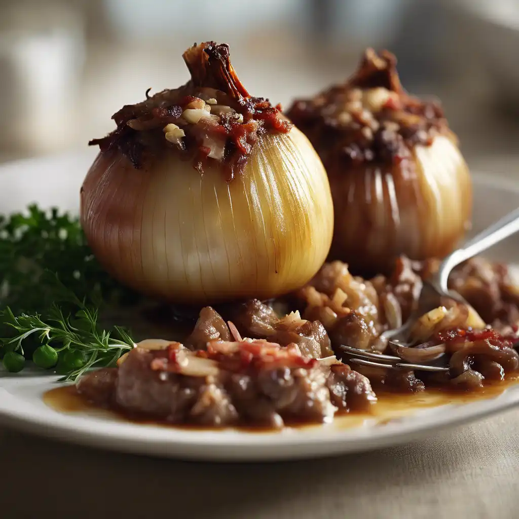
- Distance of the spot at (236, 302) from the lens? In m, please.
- 0.375 m.
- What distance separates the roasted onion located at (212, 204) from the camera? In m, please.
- 0.357 m.
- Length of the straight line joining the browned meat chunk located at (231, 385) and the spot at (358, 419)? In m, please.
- 0.038 m.
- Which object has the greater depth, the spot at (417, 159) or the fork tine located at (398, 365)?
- The spot at (417, 159).
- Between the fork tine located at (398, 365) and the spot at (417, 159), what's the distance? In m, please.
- 0.100 m.
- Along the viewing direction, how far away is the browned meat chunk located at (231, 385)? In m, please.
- 0.323 m.
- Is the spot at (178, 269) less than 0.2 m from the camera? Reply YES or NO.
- NO.
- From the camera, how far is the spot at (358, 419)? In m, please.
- 0.325 m.
